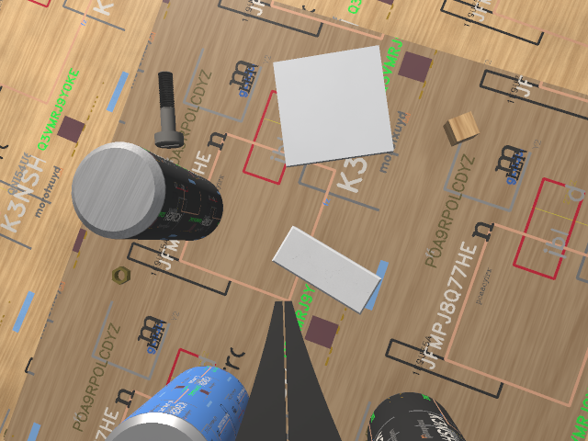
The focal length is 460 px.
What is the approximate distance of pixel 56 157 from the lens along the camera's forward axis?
0.393m

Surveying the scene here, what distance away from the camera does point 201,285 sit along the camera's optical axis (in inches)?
14.70

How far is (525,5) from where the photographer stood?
0.362 metres

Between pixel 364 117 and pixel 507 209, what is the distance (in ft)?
0.433

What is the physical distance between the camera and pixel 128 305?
0.378m

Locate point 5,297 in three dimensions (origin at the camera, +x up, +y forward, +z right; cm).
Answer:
(-6.6, 39.1, -24.7)

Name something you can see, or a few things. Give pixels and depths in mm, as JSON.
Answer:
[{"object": "can", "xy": [142, 196], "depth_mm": 242}, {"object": "bolt", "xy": [167, 115], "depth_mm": 366}, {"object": "nut", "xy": [117, 277], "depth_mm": 377}, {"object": "block", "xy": [326, 269], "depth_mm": 331}, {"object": "tile", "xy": [333, 107], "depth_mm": 364}]

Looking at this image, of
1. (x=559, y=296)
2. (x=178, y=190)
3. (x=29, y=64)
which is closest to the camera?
(x=178, y=190)

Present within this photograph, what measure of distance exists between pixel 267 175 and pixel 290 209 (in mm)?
34

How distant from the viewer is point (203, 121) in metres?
0.380

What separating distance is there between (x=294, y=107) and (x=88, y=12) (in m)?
0.202

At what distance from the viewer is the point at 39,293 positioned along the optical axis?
0.388 metres

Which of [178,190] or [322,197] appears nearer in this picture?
[178,190]

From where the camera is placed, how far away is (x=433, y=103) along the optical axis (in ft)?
1.191

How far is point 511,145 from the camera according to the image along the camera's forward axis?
1.167 ft

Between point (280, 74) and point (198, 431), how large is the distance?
0.869ft

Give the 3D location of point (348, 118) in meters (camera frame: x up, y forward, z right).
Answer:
(0.081, 0.362, 0.043)

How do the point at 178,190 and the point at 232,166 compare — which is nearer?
the point at 178,190
